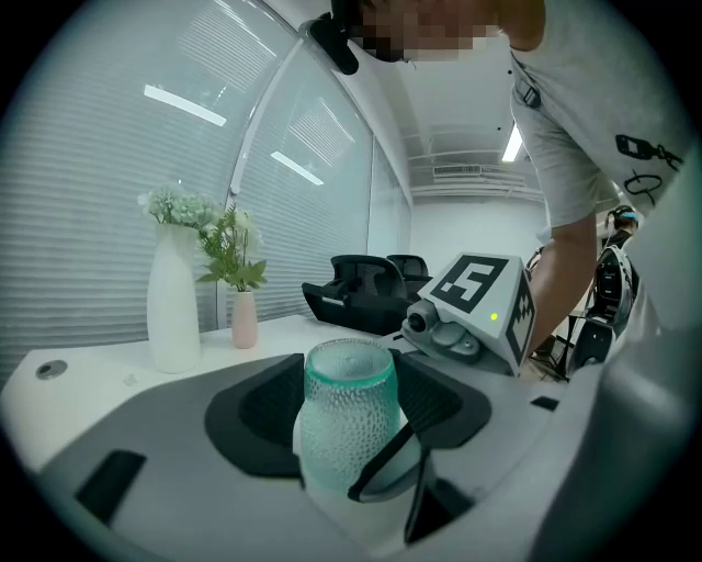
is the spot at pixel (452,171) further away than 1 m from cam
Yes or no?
yes
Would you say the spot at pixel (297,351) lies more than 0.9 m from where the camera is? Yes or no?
no
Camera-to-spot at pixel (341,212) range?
about 1.048 m
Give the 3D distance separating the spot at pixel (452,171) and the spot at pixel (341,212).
about 2.956 m
